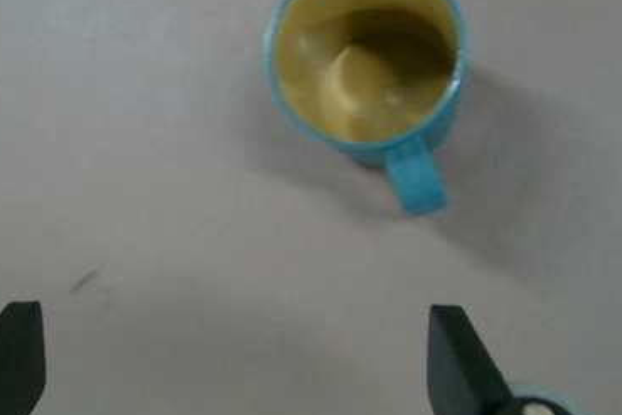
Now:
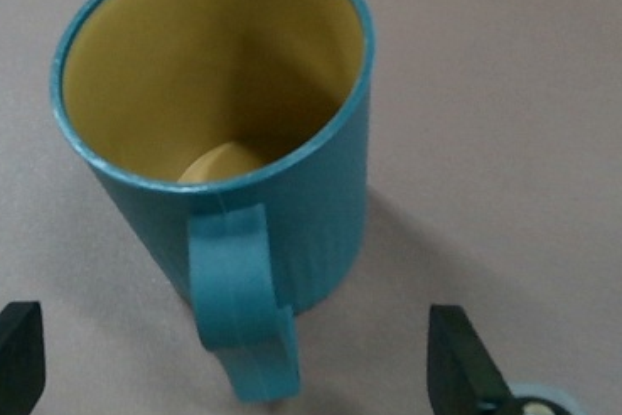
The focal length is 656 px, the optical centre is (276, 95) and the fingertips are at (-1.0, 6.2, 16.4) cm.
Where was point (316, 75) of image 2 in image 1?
[405, 3]
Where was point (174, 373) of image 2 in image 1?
[362, 204]
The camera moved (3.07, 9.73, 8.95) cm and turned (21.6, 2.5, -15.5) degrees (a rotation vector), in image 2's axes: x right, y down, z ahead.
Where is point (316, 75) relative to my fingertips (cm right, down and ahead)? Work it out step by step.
Same point in image 1: (405, 3)
Lens distortion: small
Without the rotation = (405, 3) rotated by (-21.6, -2.5, 15.5) degrees = (365, 286)
Shift in y = 286 - 75 = 211 px
Pixels from centre = 286 - 95 = 191 px
Depth = (focal length × move down - pixels from centre × move ahead) / shift = (656 × 9.73 - 191 × 8.95) / 211 = (6382.88 - 1709.45) / 211 = 4673.43 / 211 = 22.1 cm
Right of the camera = (x - centre x) × depth / focal length = (316 - 276) × 22.1 / 656 = 1.3 cm
Down from the camera = (y - centre y) × depth / focal length = (75 - 95) × 22.1 / 656 = -0.7 cm
Offset = (right, down, depth) - fingertips = (1.3, -0.7, 22.1) - (-1.0, 6.2, 16.4) = (2.3, -6.9, 5.7) cm
Between the fingers? no
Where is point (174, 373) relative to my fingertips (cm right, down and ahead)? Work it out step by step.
Same point in image 1: (362, 204)
Lens distortion: small
Without the rotation = (362, 204) rotated by (-21.6, -2.5, 15.5) degrees = (270, 505)
Shift in y = 505 - 373 = 132 px
Pixels from centre = 505 - 95 = 410 px
Depth = (focal length × move down - pixels from centre × move ahead) / shift = (656 × 9.73 - 410 × 8.95) / 132 = (6382.88 - 3669.5) / 132 = 2713.38 / 132 = 20.6 cm
Right of the camera = (x - centre x) × depth / focal length = (174 - 276) × 20.6 / 656 = -3.2 cm
Down from the camera = (y - centre y) × depth / focal length = (373 - 95) × 20.6 / 656 = 8.7 cm
Offset = (right, down, depth) - fingertips = (-3.2, 8.7, 20.6) - (-1.0, 6.2, 16.4) = (-2.2, 2.5, 4.2) cm
Between the fingers? no
